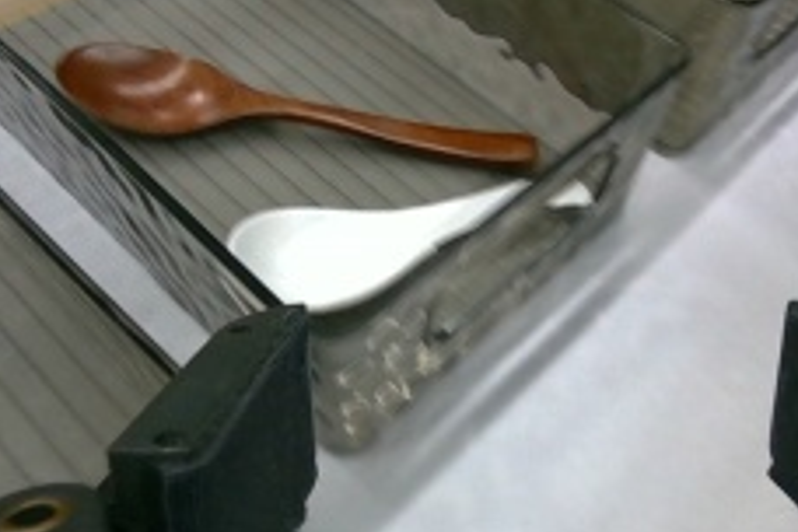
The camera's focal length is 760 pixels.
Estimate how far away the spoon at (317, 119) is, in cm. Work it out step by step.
True span ≈ 17.8 cm
Endpoints: (59, 76), (535, 156)
Span in pixels = √((535 − 59)² + (156 − 76)²) = 483 px
Distance = focal length × true span ÷ span in pixels = 760 × 17.8 ÷ 483 = 28.0 cm
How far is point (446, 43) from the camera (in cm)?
31.8
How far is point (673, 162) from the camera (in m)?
0.316
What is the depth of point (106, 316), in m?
0.248
